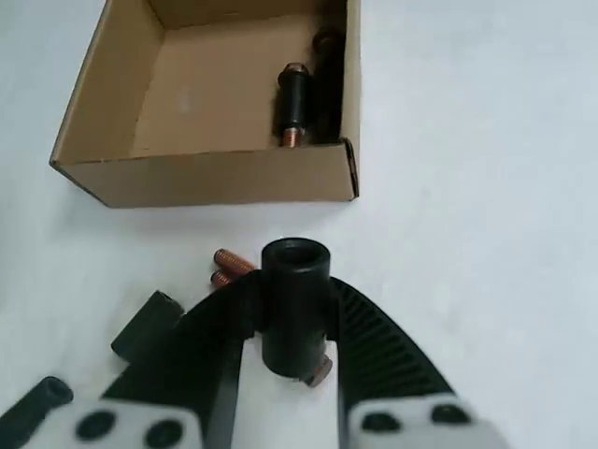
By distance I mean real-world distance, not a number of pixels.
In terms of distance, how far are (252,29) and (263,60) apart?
3.3 centimetres

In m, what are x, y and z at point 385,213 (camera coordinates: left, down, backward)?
(-0.040, -0.006, -0.221)

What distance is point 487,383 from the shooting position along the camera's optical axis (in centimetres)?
17.8

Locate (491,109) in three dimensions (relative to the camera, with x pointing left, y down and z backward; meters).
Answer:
(-0.102, -0.064, -0.235)

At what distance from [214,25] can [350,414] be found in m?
0.304

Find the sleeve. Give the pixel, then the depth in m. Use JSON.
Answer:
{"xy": [294, 299], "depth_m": 0.117}

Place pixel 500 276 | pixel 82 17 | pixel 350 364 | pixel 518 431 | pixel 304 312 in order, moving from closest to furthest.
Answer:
pixel 350 364 < pixel 304 312 < pixel 518 431 < pixel 500 276 < pixel 82 17

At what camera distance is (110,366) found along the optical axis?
0.698 ft

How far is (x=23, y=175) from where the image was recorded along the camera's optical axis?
0.283 m

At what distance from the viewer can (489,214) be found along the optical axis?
0.210m

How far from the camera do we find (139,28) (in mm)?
286

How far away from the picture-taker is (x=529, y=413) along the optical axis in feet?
0.559

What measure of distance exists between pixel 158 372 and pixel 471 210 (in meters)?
0.173

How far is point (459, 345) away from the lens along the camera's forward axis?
18.6cm

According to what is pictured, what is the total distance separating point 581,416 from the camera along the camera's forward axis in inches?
6.55

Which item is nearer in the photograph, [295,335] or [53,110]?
[295,335]

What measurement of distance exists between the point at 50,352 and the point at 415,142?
0.226m

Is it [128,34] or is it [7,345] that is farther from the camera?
[128,34]
